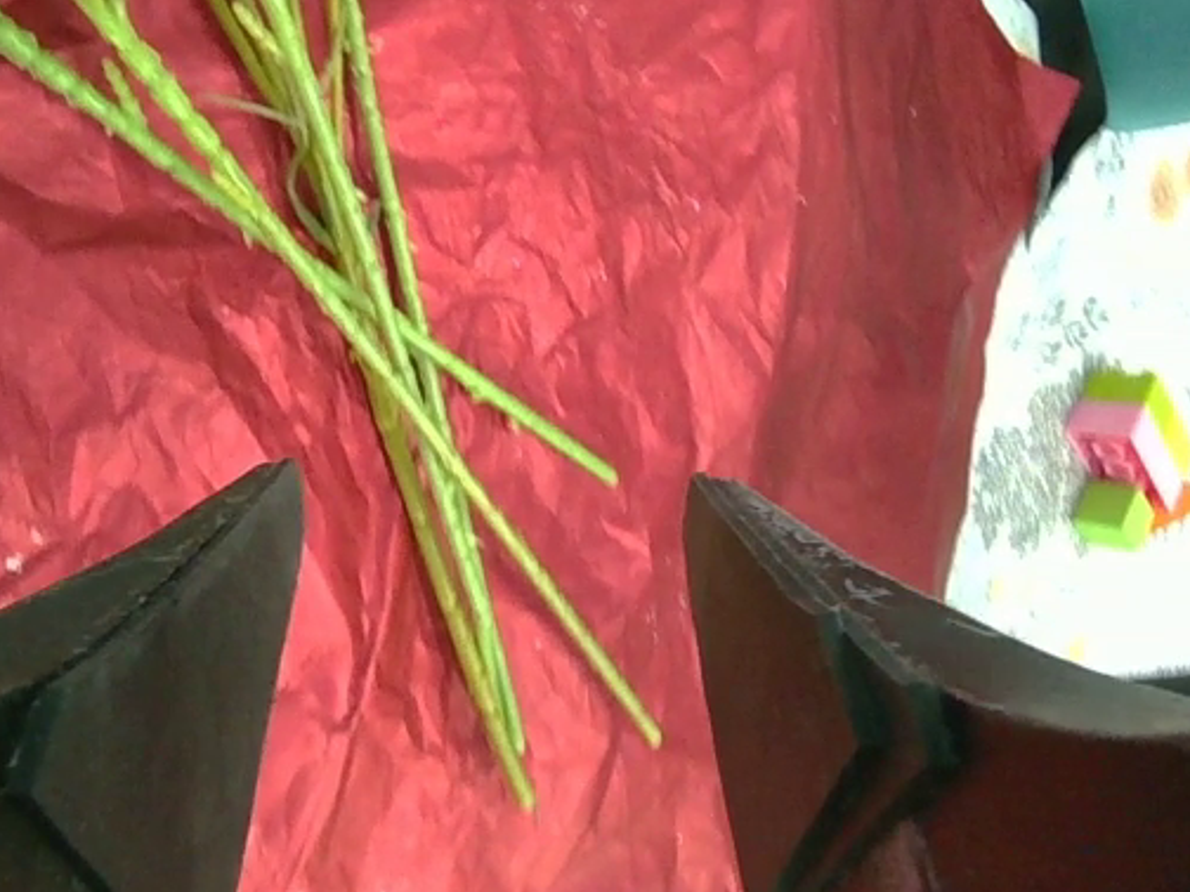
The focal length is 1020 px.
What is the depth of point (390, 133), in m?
0.269
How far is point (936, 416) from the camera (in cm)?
41.2
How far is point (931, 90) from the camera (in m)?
0.401
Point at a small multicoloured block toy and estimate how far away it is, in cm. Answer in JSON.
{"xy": [1125, 428], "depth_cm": 47.6}
